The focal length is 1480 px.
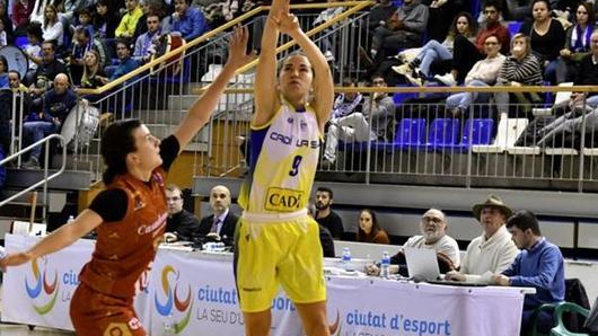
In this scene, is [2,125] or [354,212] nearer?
[354,212]

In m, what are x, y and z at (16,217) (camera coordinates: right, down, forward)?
(-3.61, 0.63, 18.81)

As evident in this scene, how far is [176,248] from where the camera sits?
40.9 feet

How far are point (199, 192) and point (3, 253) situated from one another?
3.65 meters

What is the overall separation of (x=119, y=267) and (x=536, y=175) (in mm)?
9543

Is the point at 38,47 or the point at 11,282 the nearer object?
the point at 11,282

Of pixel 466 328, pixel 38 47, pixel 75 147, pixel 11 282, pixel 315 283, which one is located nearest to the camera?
pixel 315 283

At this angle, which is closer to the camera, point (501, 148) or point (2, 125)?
point (501, 148)

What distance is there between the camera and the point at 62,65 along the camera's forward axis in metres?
20.5

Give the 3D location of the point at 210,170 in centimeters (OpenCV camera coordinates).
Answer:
(-108, 3, 1798)

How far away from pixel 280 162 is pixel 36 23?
54.0 feet

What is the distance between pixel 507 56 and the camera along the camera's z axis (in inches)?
630

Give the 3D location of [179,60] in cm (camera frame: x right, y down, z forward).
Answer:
(-157, -142, 1945)

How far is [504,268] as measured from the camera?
11304 mm

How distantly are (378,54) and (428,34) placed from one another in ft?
2.12

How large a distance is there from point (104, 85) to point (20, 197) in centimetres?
189

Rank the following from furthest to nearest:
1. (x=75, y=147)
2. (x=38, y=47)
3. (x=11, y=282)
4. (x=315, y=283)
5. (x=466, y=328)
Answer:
(x=38, y=47) → (x=75, y=147) → (x=11, y=282) → (x=466, y=328) → (x=315, y=283)

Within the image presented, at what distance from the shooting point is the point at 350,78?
1828 centimetres

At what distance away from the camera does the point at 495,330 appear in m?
10.7

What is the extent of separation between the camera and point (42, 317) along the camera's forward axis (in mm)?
13576

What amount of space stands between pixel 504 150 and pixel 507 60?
3.65 ft

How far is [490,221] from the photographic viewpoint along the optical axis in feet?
37.5

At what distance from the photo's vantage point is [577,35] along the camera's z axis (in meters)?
16.1
